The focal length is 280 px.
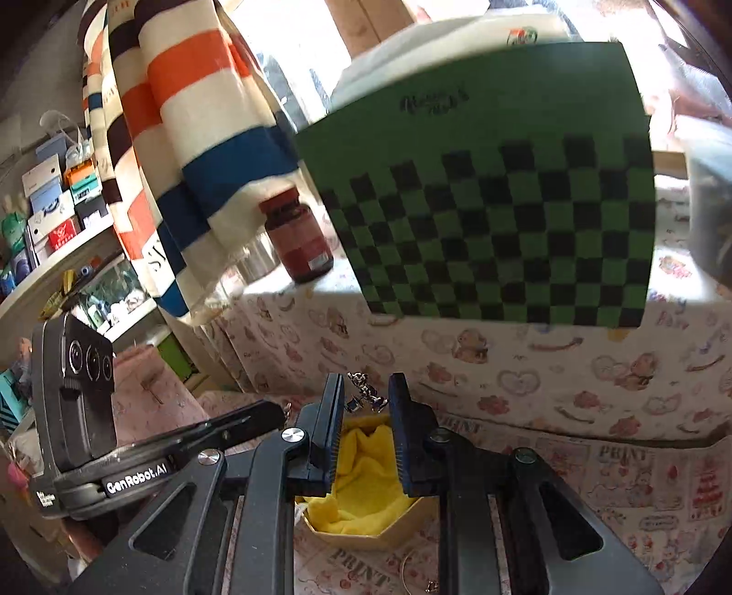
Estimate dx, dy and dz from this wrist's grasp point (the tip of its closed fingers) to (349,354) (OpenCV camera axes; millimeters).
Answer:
(-19, 13, 172)

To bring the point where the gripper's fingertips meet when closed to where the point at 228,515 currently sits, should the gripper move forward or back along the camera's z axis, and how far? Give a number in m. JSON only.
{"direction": "back", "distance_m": 0.074}

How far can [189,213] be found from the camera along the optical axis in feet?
0.792

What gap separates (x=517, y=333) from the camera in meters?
0.167

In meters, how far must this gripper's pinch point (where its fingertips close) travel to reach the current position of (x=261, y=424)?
0.074

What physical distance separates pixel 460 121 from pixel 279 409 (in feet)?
0.591

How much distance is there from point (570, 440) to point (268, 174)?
393 mm

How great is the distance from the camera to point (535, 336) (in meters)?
0.159

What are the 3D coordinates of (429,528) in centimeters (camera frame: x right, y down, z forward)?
(5.0, 17.3, 16.7)

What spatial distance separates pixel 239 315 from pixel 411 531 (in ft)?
1.295

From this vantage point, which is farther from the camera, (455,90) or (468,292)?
(468,292)

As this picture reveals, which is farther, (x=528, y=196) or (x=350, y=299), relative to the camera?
(x=350, y=299)

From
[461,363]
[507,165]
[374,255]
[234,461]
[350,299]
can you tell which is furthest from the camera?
[350,299]

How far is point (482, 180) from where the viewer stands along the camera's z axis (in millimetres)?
103

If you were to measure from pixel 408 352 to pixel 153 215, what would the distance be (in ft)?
1.082

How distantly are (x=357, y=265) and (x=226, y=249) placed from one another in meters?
0.187

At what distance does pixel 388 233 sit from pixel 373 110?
6.7 centimetres

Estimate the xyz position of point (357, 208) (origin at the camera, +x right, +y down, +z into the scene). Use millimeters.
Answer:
(-5, -56, 148)

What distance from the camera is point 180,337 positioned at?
3.700 feet

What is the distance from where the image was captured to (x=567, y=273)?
10.4 centimetres

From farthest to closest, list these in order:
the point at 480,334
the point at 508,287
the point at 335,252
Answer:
the point at 335,252
the point at 480,334
the point at 508,287

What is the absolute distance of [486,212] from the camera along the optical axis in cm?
11.2

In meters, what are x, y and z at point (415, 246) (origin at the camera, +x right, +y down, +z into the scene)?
(0.026, -0.033, 0.145)

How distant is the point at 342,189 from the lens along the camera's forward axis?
145mm

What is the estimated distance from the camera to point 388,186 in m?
0.129

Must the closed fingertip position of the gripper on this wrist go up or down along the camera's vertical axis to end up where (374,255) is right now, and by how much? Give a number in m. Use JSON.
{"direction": "up", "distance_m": 0.068}

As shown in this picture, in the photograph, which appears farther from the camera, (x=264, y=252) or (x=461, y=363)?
(x=264, y=252)
